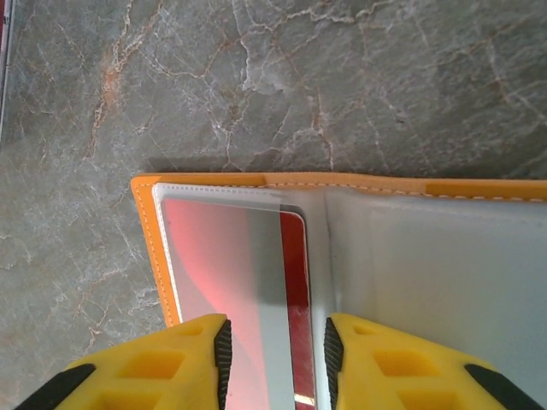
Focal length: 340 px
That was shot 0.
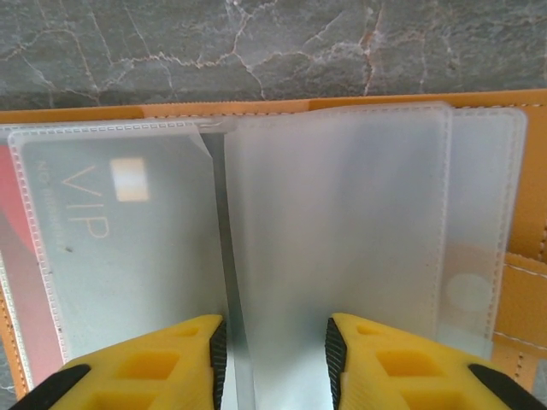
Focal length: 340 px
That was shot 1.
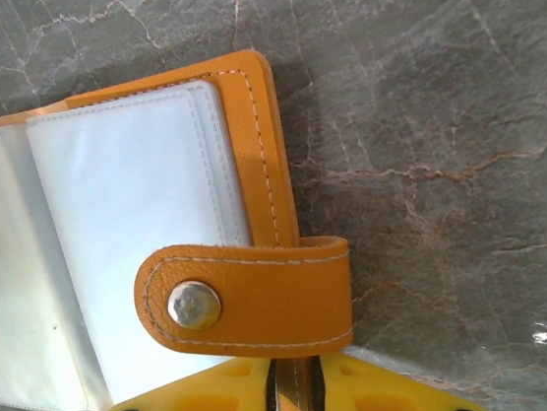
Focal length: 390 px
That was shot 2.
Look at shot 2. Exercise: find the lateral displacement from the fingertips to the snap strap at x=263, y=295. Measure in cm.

Estimate: 0.6 cm left.

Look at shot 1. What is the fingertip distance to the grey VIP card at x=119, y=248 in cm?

approx 4.8 cm

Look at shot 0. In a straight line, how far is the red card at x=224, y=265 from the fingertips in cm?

roughly 2.6 cm

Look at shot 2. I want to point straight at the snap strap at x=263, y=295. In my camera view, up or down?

Go up.

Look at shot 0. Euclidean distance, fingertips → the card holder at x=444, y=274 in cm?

About 4.6 cm from the card holder at x=444, y=274.

